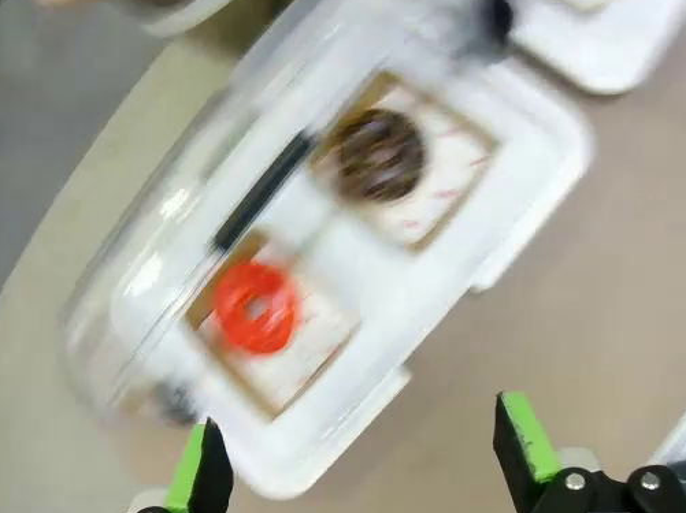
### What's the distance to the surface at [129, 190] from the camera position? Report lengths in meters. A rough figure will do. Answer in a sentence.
The surface at [129, 190] sits 1.63 meters from the camera.

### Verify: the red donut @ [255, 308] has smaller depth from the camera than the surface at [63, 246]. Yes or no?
yes

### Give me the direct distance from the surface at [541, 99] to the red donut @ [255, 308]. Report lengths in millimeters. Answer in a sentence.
The real-world distance between the surface at [541, 99] and the red donut @ [255, 308] is approximately 339 millimeters.

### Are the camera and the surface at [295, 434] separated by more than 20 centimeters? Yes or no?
yes

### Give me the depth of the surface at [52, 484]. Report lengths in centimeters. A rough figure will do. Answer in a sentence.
The surface at [52, 484] sits 156 centimeters from the camera.

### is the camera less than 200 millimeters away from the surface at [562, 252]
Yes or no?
no

